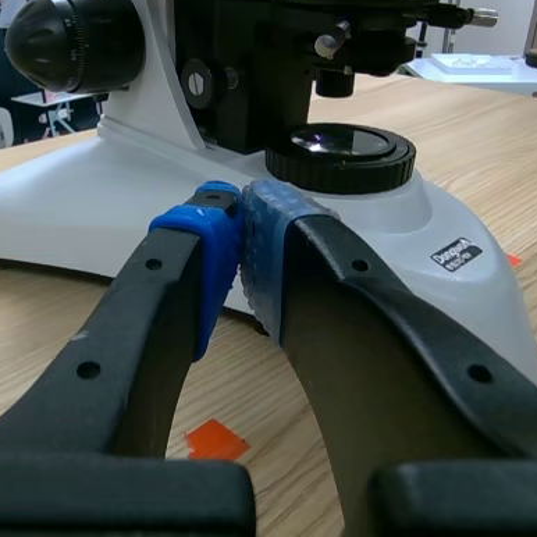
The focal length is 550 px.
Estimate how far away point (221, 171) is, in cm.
25.2
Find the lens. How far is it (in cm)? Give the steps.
Pixel: (341, 148)
Endpoints: (266, 150), (412, 167)
Size in pixels = sqrt((412 - 266)**2 + (167 - 150)**2) = 147 px
Actual size ~ 6.1 cm
Depth = focal length * actual size / size in pixels = 550 * 6.1 / 147 = 22.8 cm
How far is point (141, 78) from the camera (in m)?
0.284
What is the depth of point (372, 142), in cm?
24.0
